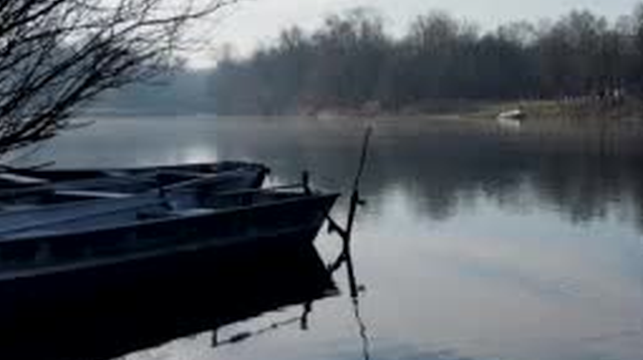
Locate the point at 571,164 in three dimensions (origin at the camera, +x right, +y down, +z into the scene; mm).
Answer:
(9834, -568, 41078)

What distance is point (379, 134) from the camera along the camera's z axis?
243 feet

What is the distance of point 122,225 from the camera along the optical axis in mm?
15924

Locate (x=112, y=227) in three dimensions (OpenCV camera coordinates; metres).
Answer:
(-2.94, 0.66, 15.71)

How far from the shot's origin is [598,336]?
44.9ft

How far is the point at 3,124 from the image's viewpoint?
52.5ft

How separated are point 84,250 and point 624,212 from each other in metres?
14.8

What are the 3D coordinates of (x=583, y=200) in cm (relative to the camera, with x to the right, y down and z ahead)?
(720, 58, 2863)

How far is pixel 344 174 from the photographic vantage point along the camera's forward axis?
39.1 metres

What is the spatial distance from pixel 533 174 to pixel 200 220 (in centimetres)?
2183

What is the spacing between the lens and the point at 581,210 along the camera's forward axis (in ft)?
86.9

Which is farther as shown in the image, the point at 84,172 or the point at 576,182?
the point at 576,182

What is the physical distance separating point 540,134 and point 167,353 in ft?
190

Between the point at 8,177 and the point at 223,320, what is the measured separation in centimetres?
744

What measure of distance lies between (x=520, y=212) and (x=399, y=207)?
11.5ft

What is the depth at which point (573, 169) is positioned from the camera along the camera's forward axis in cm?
3866

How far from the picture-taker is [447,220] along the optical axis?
84.1 feet

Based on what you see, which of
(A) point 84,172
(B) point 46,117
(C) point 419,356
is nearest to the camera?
(C) point 419,356

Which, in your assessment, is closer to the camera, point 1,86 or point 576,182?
point 1,86

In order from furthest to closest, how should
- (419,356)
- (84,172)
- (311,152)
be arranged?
(311,152) → (84,172) → (419,356)

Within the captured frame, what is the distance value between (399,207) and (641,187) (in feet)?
27.2

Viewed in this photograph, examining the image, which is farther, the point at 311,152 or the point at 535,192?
the point at 311,152

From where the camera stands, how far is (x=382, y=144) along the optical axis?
59289 millimetres
